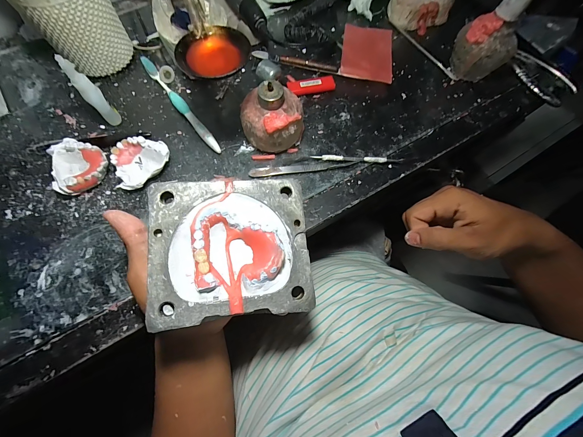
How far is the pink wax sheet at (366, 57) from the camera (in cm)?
39.6
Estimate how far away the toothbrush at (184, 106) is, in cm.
35.3
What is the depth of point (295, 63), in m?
0.380
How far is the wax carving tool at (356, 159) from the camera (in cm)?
33.4
